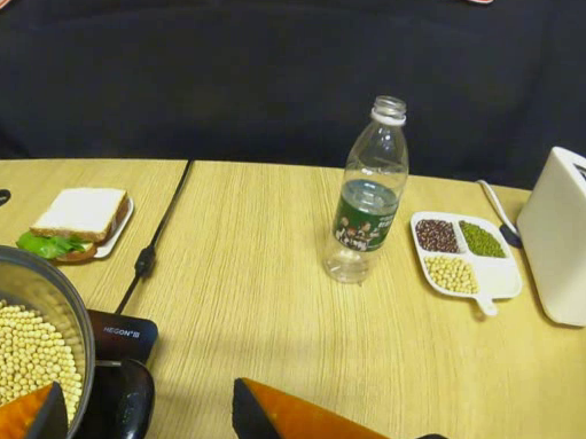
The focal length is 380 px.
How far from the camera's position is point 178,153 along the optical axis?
1.944ft

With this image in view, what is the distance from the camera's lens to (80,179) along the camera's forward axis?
489 millimetres

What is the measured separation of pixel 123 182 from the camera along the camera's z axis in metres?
0.494

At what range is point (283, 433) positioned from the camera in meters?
0.097

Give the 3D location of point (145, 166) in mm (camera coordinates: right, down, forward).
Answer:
(-227, -96, 534)

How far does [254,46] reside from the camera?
481 mm

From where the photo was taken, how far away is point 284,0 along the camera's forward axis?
43.5 cm

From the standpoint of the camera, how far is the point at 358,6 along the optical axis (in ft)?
1.474

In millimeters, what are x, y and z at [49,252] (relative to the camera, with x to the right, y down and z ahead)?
(-280, 45, 357)

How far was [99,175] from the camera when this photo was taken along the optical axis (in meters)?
0.503

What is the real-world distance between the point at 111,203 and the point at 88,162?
18.0cm

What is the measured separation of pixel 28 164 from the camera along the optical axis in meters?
0.511

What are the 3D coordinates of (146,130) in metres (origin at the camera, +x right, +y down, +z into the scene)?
(-0.232, -0.171, 0.553)
